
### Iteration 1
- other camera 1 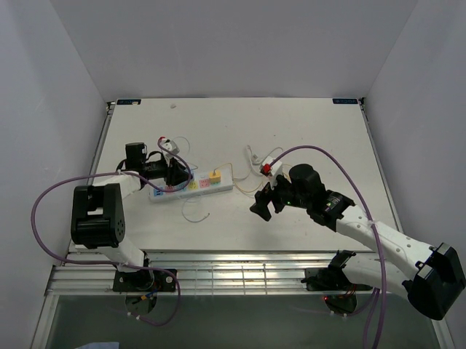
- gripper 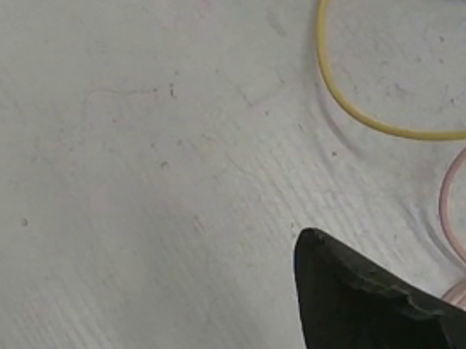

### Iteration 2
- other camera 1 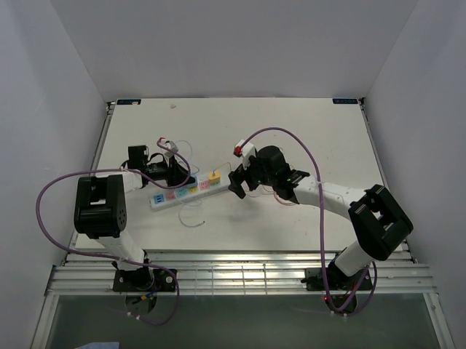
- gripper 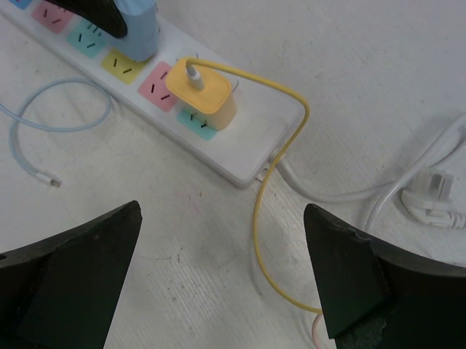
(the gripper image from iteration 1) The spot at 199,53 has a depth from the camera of 0.30 meters.
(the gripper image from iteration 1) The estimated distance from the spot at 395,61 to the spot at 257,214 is 0.09 meters.
